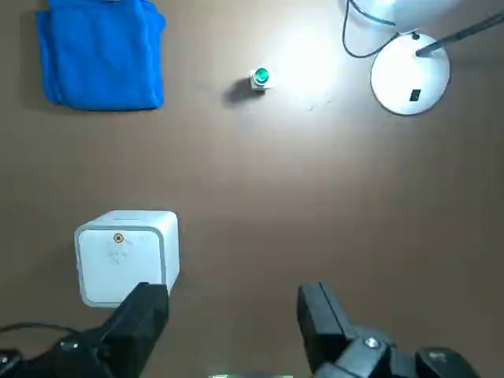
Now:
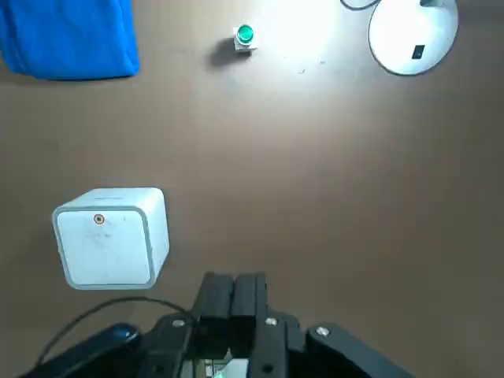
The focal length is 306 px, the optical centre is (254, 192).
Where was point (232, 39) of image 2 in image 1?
[249, 80]
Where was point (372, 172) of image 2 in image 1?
[374, 202]
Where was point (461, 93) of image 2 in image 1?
[455, 132]
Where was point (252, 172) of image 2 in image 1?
[262, 199]
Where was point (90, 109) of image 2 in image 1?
[115, 136]
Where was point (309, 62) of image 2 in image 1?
[317, 101]
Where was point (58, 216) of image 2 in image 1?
[80, 234]
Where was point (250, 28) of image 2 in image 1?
[265, 71]
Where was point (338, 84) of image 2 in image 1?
[343, 121]
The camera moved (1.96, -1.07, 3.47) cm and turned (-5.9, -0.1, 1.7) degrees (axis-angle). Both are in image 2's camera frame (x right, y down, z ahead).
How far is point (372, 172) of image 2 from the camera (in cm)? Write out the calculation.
Match in image 1: (374, 202)
Lens distortion: small
With the camera's turn undone = (374, 202) rotated by (5.9, 0.1, -1.7) degrees = (375, 167)
Disparity in y = 167 − 172 = -5 px, too small to triangulate
Depth ≈ 56.7 cm
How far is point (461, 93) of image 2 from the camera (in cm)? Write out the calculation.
Match in image 1: (455, 132)
Lens distortion: small
With the camera's turn undone = (455, 132) rotated by (5.9, 0.1, -1.7) degrees = (459, 92)
Disparity in x = 459 − 461 = -2 px, too small to triangulate
Depth ≈ 52.6 cm
